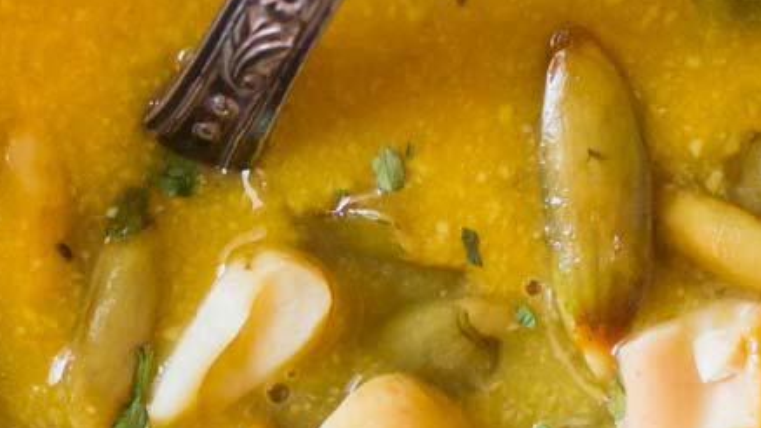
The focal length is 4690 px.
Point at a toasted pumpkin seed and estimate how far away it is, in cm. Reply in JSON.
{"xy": [594, 192], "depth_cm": 24.1}
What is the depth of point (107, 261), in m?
0.244
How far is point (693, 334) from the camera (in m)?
0.243
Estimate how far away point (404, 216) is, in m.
0.245
